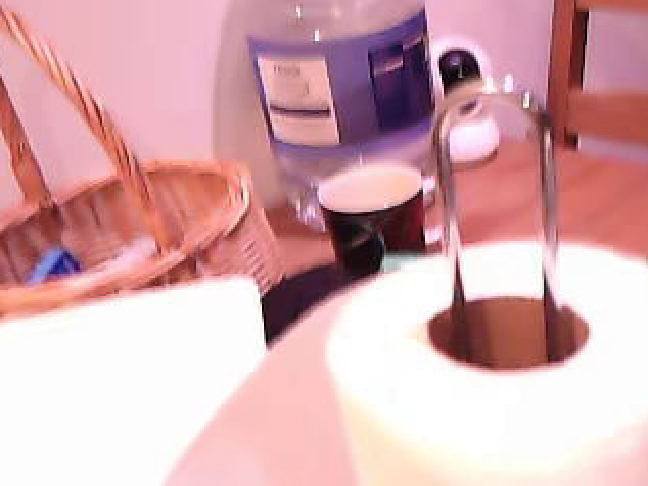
Now find how far the surface at (622, 139) is from the surface at (471, 178). Answer in m. Just the number.
0.202

Measure the surface at (426, 109) to the surface at (585, 168), straight line. Answer in m. Just the number.
0.183

the surface at (622, 139) further than 0.65 m from cam
Yes

